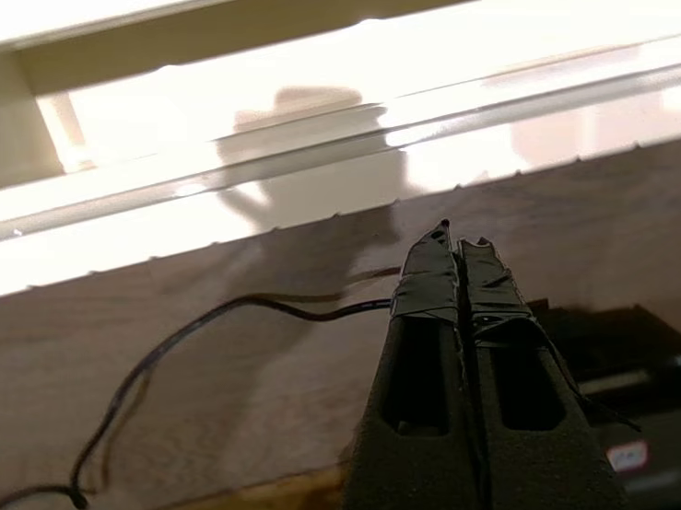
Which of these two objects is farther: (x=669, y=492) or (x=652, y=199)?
(x=652, y=199)

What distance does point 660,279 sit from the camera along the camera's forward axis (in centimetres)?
67.2

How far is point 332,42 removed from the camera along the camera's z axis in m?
0.33

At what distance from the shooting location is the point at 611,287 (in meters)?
0.68

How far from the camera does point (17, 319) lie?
2.131 ft

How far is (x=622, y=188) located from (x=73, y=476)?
2.346 ft

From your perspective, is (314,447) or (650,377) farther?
(314,447)

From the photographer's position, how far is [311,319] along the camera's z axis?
25.95 inches

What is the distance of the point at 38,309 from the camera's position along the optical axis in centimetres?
64.7

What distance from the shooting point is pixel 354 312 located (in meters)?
0.66

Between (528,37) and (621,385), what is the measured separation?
0.29 m

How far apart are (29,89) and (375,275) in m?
0.40

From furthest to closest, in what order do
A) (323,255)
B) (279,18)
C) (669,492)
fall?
(323,255)
(669,492)
(279,18)

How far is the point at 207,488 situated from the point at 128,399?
0.465 feet

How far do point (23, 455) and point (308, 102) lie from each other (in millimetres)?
580

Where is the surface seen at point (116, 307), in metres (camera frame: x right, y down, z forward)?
(-0.228, 0.055, 0.648)

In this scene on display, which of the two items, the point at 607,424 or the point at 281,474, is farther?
the point at 281,474

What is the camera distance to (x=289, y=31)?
0.32 m

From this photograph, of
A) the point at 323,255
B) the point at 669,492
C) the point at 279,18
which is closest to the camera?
the point at 279,18

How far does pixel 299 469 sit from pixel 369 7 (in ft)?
1.80

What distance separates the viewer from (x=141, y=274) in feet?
2.10

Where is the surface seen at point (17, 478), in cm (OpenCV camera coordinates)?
(-36.1, 25.2, 70.4)

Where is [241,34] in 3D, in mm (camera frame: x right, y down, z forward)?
(-49, -113, 322)
